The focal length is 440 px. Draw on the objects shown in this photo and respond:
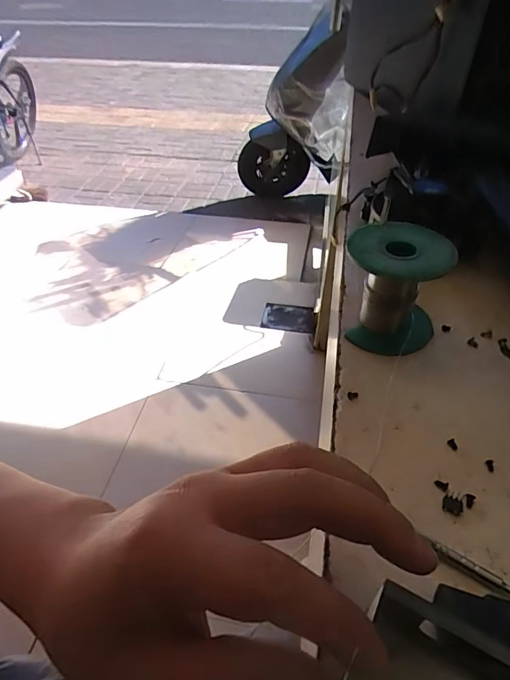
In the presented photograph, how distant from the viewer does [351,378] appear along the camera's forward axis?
286mm

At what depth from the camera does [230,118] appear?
2628 mm

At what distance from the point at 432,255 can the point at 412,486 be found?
141 mm

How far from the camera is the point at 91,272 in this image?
61.18 inches

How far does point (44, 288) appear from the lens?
4.931 feet

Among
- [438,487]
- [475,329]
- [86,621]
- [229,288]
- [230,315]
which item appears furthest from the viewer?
[229,288]

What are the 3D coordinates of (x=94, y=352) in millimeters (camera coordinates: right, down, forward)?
(-535, 40, 1447)

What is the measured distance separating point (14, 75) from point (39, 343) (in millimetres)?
1265

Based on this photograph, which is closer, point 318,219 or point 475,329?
point 475,329

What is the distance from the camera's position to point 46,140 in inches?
89.86

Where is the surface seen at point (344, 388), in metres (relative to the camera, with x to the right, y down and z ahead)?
(0.057, 0.031, 0.280)

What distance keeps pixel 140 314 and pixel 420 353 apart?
4.150ft

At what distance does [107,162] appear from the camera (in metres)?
2.207

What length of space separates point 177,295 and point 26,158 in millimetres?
1222

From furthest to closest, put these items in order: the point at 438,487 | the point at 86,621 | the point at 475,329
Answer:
the point at 475,329 → the point at 438,487 → the point at 86,621

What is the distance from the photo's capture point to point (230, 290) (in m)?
1.570

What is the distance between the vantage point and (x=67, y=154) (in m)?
2.209

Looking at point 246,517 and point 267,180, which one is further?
point 267,180

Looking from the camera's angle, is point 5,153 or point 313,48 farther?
point 5,153

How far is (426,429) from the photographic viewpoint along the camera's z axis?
0.849ft

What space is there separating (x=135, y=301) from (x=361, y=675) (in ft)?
4.684

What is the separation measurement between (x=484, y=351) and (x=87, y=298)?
4.543ft

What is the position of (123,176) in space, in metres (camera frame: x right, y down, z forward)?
(-0.655, -0.815, 2.169)
